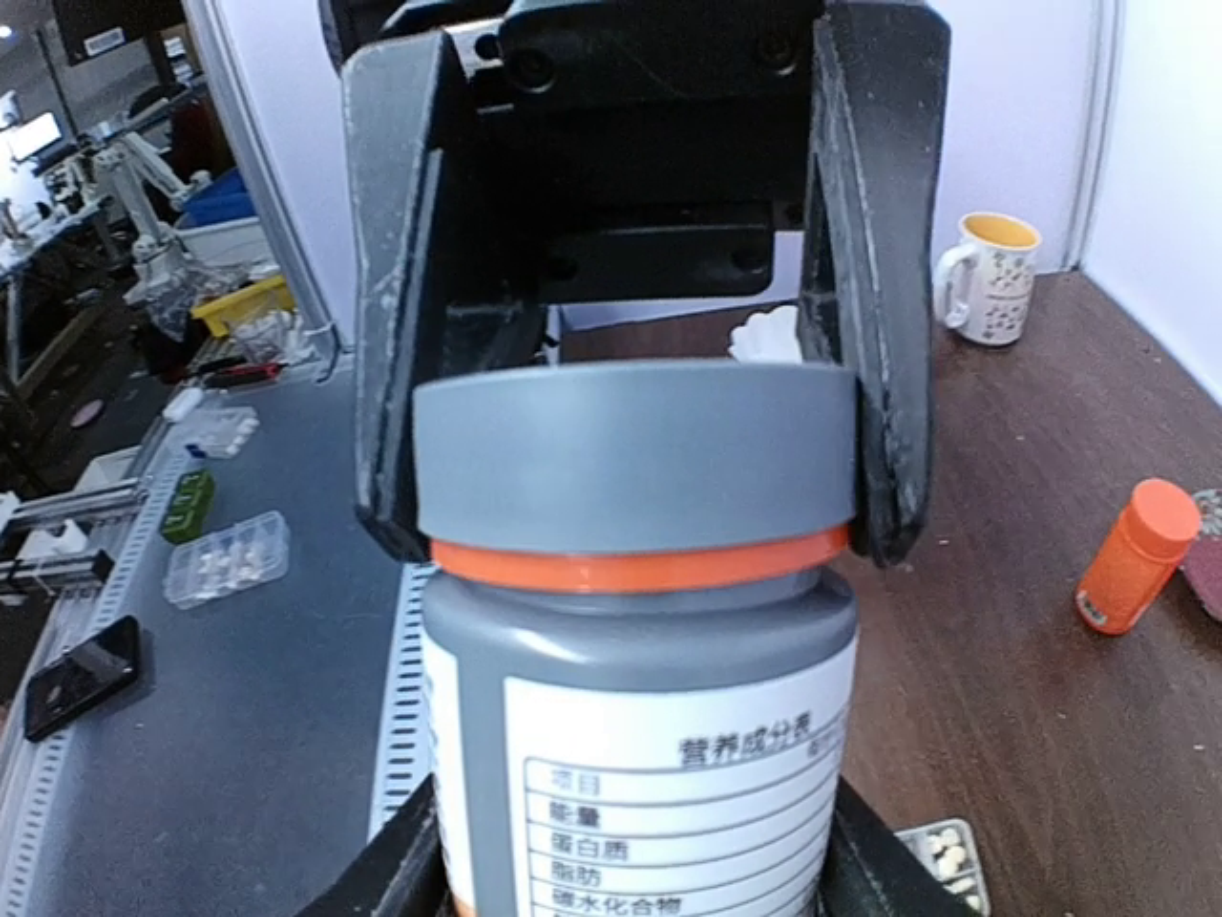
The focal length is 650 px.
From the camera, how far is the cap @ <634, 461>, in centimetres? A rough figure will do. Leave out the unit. 5
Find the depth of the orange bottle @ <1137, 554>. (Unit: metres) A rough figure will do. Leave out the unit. 0.31
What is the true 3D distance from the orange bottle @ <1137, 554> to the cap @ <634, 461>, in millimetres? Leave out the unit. 412
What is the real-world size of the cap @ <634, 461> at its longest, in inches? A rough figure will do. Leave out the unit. 2
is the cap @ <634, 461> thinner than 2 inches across Yes.
